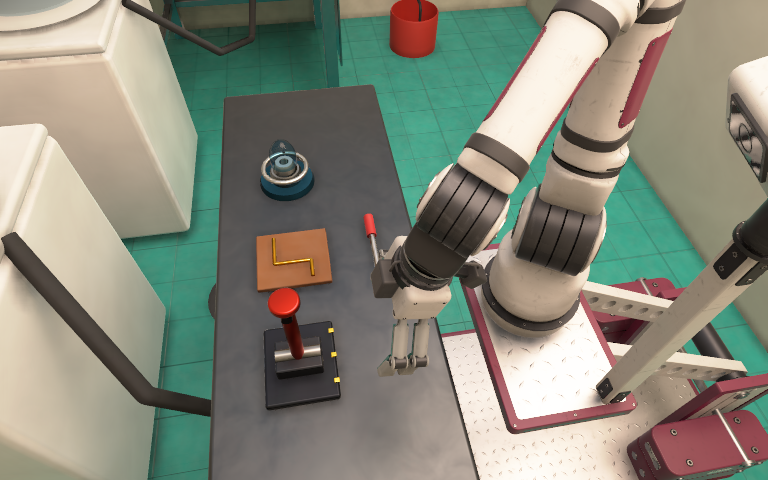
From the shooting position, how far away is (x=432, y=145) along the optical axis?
2.453 metres

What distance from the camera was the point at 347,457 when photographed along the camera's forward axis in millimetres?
747

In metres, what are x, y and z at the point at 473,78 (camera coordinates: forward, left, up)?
(2.810, -0.510, 0.919)

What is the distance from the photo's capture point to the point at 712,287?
20.54 inches

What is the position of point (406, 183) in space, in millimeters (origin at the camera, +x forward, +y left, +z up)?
(2288, -104, 262)

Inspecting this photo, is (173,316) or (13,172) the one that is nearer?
(13,172)

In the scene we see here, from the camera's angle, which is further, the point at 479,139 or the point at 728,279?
the point at 728,279

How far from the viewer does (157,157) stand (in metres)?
1.749

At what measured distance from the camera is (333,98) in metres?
1.289

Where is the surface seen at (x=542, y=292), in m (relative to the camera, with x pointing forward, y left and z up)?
(0.774, -0.249, -0.082)

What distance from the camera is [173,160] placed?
1.936 meters

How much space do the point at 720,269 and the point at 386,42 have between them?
9.284 ft

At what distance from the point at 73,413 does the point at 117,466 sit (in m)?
0.266

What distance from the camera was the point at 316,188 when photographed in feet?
3.574

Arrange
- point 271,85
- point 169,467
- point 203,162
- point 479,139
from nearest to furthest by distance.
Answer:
point 479,139
point 169,467
point 203,162
point 271,85

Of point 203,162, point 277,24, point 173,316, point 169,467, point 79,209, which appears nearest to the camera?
point 79,209

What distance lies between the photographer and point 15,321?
949mm

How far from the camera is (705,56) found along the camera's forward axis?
6.244ft

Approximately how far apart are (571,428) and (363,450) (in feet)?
2.827

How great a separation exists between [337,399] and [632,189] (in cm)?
199.4

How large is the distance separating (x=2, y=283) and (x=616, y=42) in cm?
108.7

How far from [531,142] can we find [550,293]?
0.404 metres

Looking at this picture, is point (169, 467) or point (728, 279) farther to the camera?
point (169, 467)
